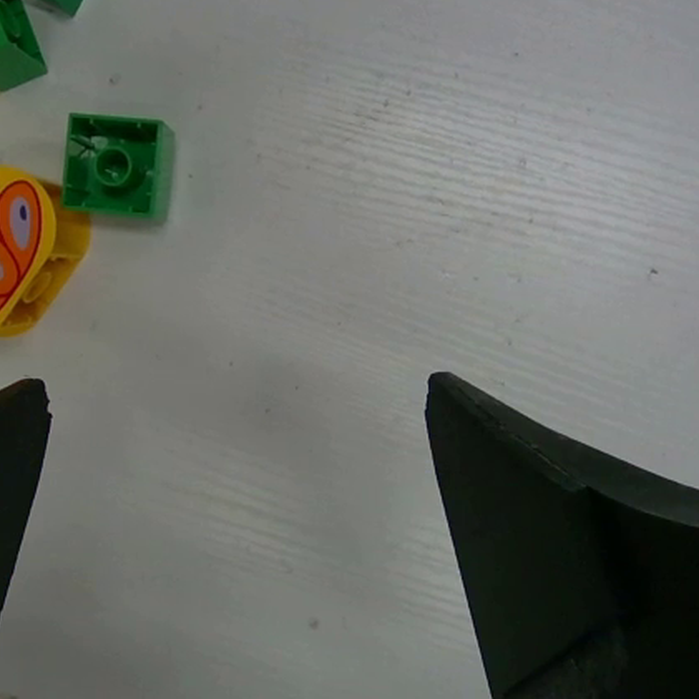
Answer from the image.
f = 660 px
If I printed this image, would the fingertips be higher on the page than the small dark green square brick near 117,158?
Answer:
no
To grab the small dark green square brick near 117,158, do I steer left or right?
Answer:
left
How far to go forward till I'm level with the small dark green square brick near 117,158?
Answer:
3.9 in
